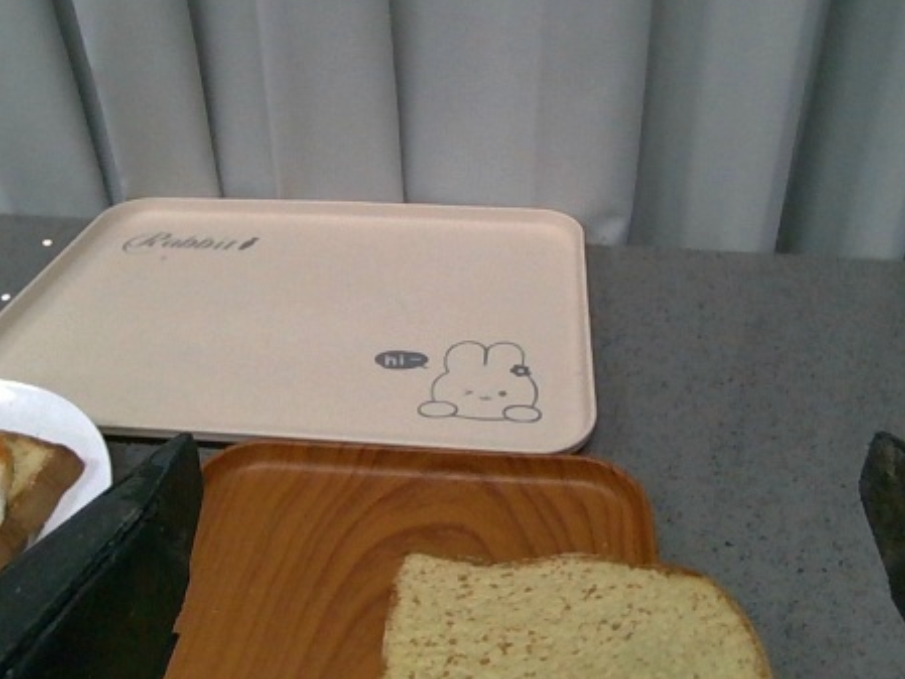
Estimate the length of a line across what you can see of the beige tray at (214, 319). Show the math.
Actual span: about 38.4 cm
Edges: (3, 310), (587, 333)
Apparent span = sqrt((587 - 3)^2 + (333 - 310)^2) = 584 px
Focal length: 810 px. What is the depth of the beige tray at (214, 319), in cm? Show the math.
Distance = focal length * actual span / apparent span = 810 * 38.4 / 584 = 53.3 cm
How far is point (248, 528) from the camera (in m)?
0.381
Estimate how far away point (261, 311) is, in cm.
54.1
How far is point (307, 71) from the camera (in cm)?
56.7
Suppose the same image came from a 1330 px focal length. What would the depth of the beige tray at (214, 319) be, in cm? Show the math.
Distance = focal length * actual span / apparent span = 1330 * 38.4 / 584 = 87.5 cm
